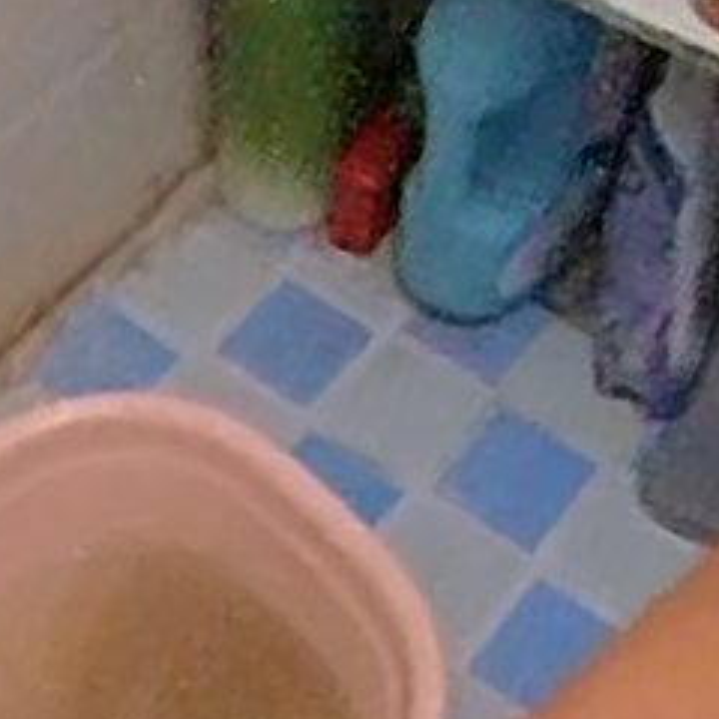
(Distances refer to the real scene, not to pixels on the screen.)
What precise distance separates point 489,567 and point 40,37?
1.273ft

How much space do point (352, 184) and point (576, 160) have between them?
0.149 metres

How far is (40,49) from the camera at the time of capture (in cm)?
101.3

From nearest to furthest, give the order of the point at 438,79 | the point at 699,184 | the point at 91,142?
the point at 699,184
the point at 438,79
the point at 91,142

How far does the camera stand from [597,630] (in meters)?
0.972

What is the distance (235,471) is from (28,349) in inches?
8.75

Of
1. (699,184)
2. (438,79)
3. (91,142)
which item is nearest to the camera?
(699,184)

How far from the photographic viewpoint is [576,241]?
103.1 centimetres

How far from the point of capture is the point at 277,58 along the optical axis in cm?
99.3

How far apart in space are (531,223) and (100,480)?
288mm

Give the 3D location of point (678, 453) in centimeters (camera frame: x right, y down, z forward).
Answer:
(17.2, 5.0, 97.8)

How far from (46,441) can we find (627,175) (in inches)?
13.84

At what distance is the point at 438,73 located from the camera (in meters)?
0.952

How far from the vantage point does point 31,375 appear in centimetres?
106.8

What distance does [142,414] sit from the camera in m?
0.895

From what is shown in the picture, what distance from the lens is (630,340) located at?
40.59 inches

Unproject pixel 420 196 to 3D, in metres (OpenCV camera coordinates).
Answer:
(0.035, -0.093, 1.022)

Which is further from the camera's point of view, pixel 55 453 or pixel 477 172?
pixel 477 172

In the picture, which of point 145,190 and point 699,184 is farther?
point 145,190

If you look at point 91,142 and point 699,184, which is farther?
point 91,142

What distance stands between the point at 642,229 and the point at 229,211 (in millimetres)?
253

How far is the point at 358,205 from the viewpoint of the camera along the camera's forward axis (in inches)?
42.72

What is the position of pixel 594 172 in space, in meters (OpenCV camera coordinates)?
(0.131, -0.104, 0.997)
